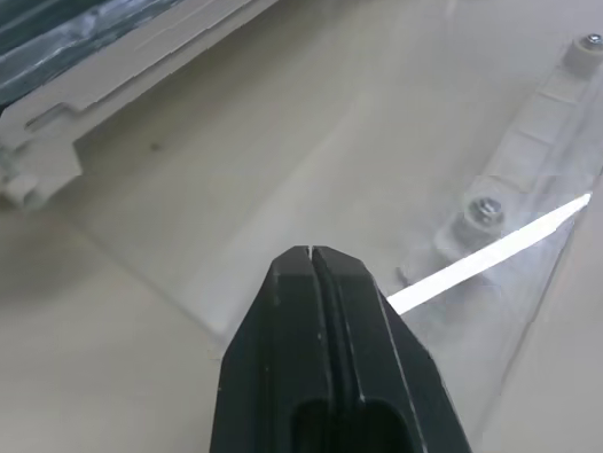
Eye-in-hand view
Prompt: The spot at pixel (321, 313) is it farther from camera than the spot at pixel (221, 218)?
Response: No

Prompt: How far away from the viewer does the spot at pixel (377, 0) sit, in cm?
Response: Its depth is about 23.2 centimetres.

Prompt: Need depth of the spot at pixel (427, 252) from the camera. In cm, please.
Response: 13.9 centimetres.

